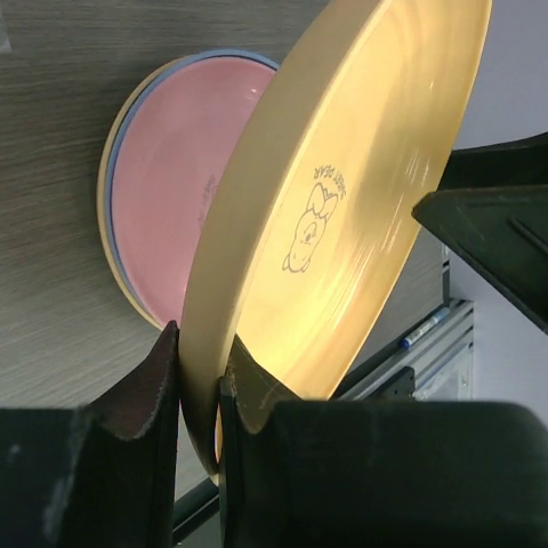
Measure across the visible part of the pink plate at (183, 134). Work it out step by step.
Actual span ≈ 15.0 cm
Edges: (130, 284), (217, 58)
Span in the image = √((217 − 130)² + (284 − 58)²) = 242 px
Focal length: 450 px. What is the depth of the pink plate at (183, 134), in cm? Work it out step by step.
Depth = focal length × actual span / span in the image = 450 × 15.0 / 242 = 27.9 cm
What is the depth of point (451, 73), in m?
0.189
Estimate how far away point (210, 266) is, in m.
0.100
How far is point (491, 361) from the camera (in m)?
0.714
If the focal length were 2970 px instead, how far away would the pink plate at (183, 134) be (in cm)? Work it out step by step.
Depth = focal length × actual span / span in the image = 2970 × 15.0 / 242 = 184.1 cm
